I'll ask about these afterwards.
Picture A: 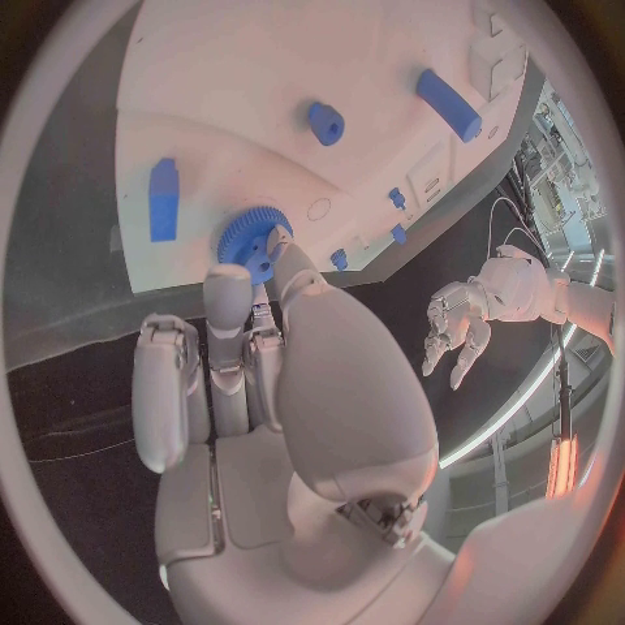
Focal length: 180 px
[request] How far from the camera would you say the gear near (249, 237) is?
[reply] 0.112 metres
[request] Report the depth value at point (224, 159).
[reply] 0.071 metres
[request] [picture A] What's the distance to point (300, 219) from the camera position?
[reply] 0.144 metres
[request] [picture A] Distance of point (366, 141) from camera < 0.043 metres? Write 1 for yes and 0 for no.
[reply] 0
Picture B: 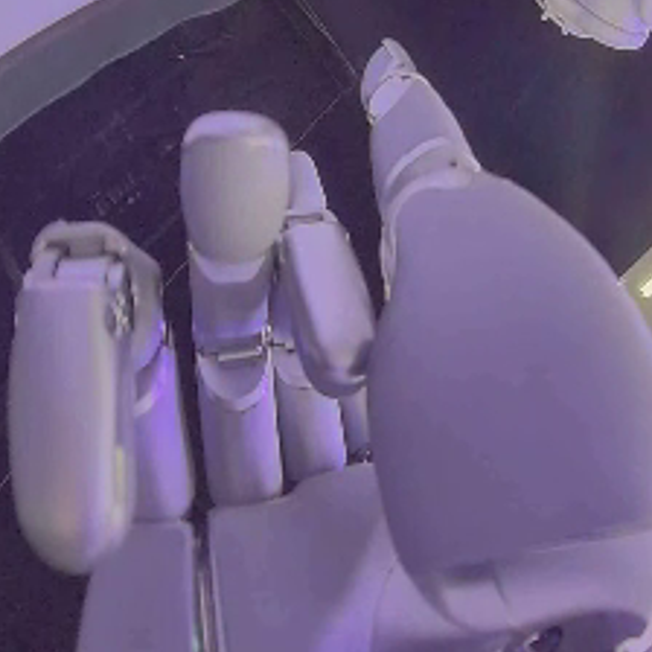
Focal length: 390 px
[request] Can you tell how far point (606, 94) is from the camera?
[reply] 0.808 metres
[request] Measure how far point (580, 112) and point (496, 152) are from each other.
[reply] 0.268 metres
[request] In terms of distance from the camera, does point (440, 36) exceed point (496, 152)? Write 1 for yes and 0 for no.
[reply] 0
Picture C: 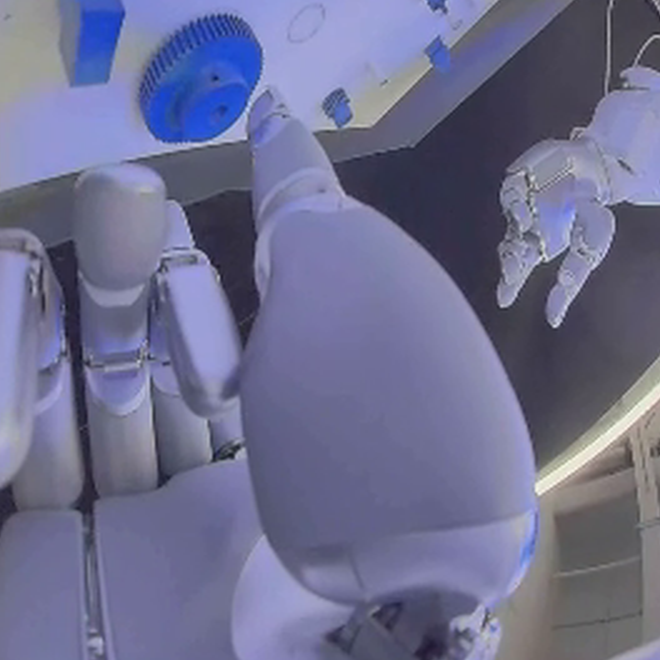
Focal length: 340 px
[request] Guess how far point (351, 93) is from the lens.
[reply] 0.263 metres
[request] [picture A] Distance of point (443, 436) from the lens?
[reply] 0.824 metres
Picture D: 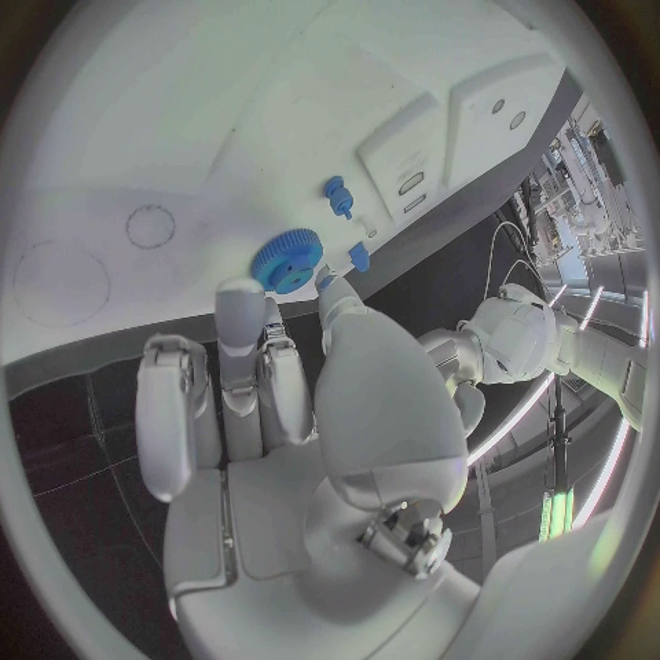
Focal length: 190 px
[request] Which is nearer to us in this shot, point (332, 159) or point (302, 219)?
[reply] point (332, 159)
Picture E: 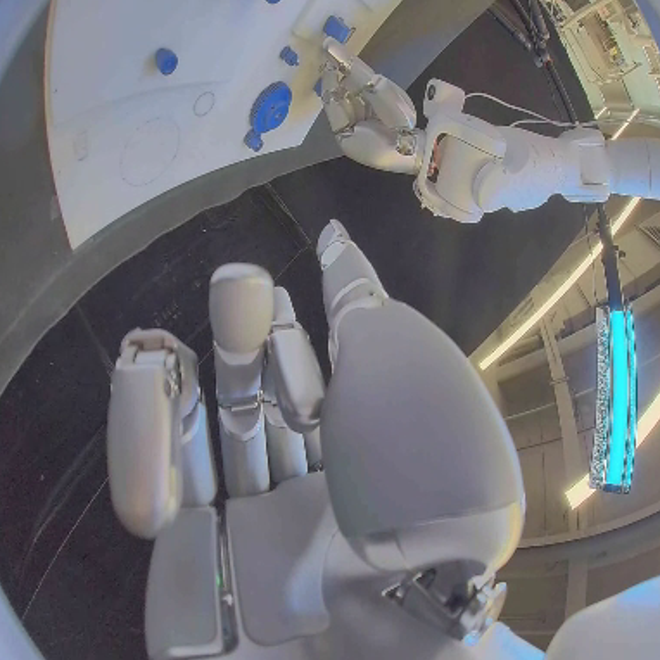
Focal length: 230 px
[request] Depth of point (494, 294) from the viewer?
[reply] 1.051 metres
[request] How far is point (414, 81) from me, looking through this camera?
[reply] 0.525 metres
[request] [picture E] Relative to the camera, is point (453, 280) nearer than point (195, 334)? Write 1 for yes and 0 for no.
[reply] 0
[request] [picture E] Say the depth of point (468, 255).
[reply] 1.000 metres
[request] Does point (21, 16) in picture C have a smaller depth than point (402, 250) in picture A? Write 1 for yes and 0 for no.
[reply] 1
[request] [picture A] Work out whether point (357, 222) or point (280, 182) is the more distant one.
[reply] point (357, 222)
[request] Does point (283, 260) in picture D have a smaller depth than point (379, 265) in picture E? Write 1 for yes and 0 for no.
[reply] 1
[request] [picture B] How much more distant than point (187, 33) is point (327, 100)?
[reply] 0.167 metres
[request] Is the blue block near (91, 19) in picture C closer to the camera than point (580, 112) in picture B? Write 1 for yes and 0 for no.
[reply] 1
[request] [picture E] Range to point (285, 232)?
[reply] 0.905 metres
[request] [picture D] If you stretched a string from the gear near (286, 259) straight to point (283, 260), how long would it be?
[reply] 0.002 metres
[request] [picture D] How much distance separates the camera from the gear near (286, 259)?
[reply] 0.127 metres
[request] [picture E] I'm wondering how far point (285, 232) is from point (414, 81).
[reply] 0.638 metres
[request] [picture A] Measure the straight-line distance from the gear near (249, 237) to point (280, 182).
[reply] 0.036 metres
